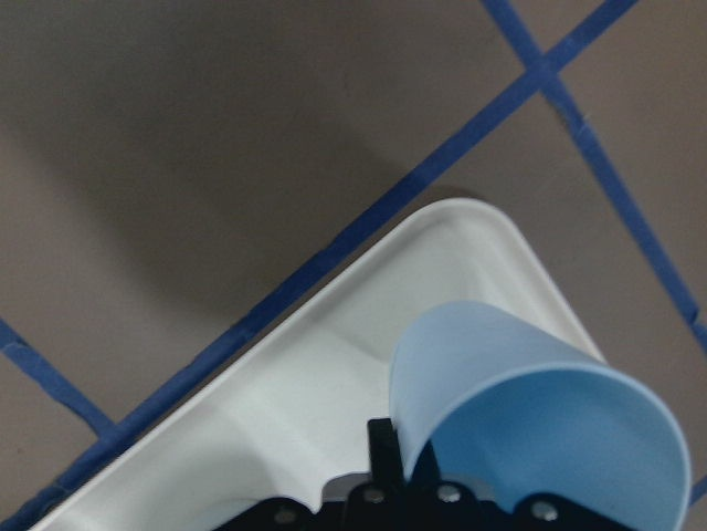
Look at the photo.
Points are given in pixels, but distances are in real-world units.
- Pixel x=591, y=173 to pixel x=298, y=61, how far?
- 5.6 inches.
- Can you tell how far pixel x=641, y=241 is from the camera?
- 9.9 inches.
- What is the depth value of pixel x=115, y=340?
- 8.5 inches.
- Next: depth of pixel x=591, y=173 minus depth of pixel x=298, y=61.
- 1.3 inches.
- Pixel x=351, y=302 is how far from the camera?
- 9.0 inches.
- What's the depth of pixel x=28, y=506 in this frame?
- 8.7 inches.
